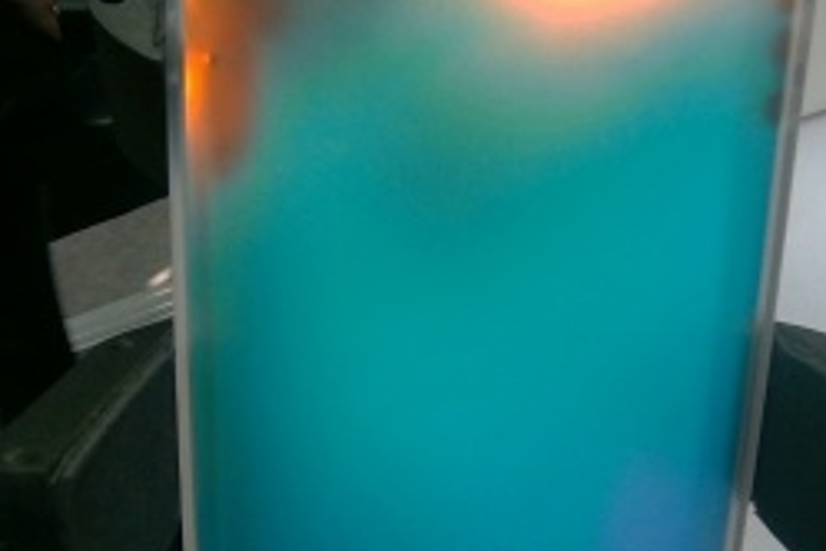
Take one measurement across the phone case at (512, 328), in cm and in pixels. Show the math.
Real size ≈ 6.6 cm
Endpoints: (177, 328), (767, 328)
Apparent size = 767 − 177 = 590 px
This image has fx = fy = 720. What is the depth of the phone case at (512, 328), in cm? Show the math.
Distance from the camera = focal length × real size ÷ apparent size = 720 × 6.6 ÷ 590 = 8.1 cm
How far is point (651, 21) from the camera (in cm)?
7.6
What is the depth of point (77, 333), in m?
1.544
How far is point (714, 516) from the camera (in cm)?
8.2
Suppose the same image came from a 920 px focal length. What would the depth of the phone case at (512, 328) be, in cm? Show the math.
Distance from the camera = focal length × real size ÷ apparent size = 920 × 6.6 ÷ 590 = 10.3 cm
